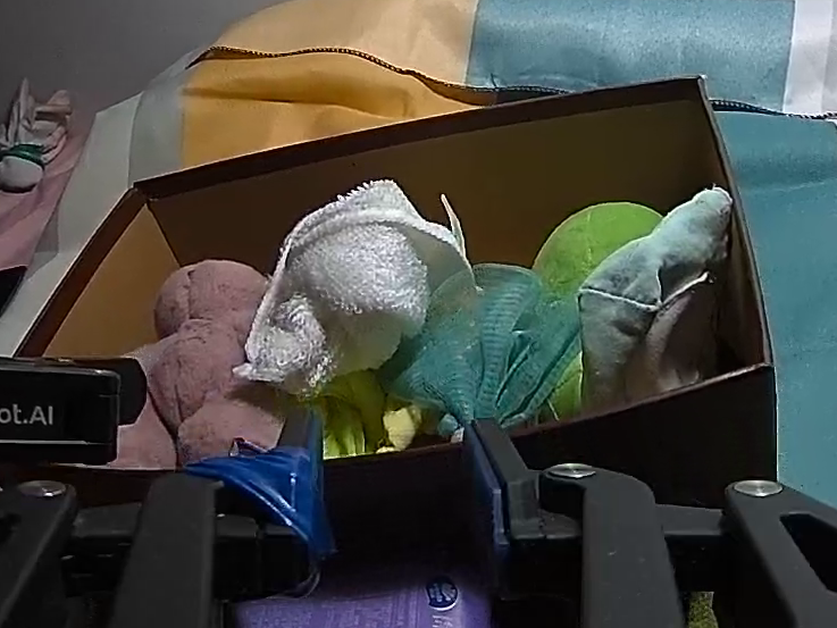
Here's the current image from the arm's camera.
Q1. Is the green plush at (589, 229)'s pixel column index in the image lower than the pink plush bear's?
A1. no

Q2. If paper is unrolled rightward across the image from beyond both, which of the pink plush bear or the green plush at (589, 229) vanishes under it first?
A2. the pink plush bear

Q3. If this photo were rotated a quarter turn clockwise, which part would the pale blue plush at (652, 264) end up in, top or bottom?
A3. bottom

